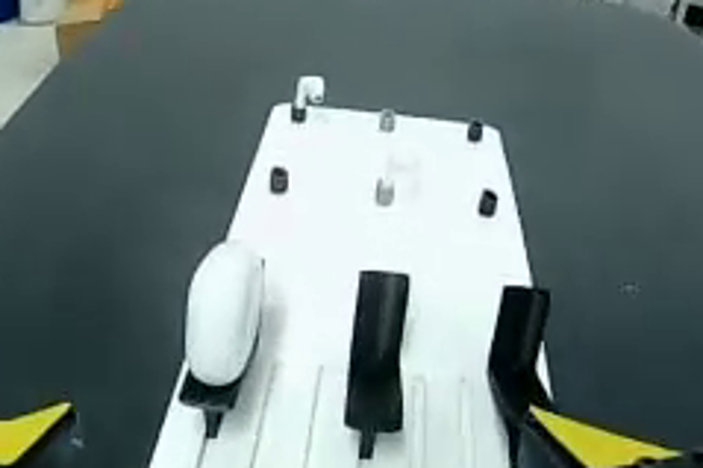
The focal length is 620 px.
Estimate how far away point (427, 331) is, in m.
0.275
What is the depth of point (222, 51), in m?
0.528
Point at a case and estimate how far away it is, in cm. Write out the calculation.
Position in the image: (222, 319)
Edge pixels: (215, 386), (231, 240)
Size in the image = √((231 - 215)² + (386 - 240)²) = 147 px
Real size ≈ 5.5 cm
Depth = focal length × real size / size in the image = 620 × 5.5 / 147 = 23.2 cm
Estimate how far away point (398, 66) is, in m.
0.517
